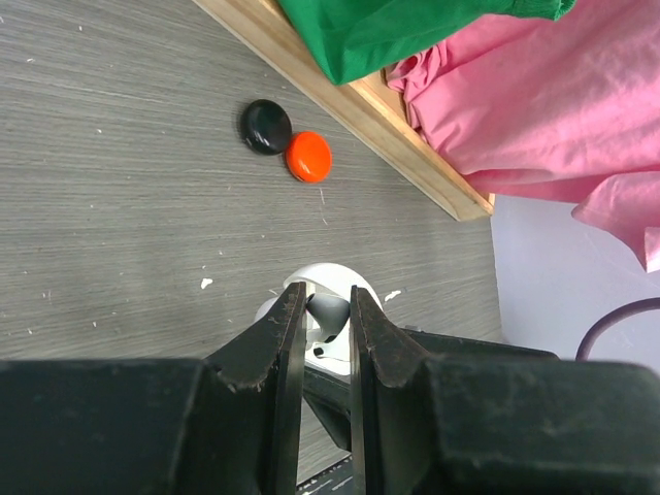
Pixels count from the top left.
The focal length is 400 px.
distance camera the surface at (314, 331)
Tell me briefly.
Answer: 15.3 cm or so.
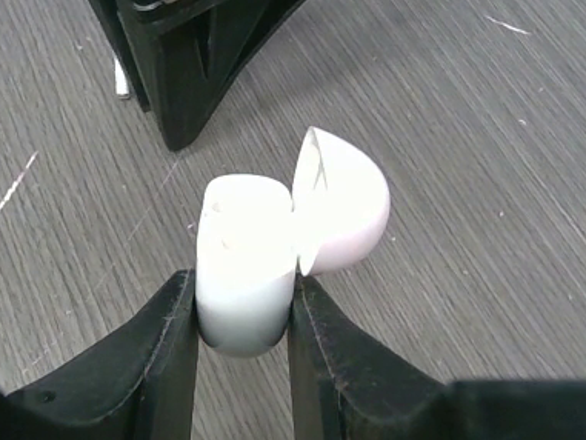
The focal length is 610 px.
distance camera the surface at (352, 402)
Tell me briefly.
Answer: 7.1 cm or so.
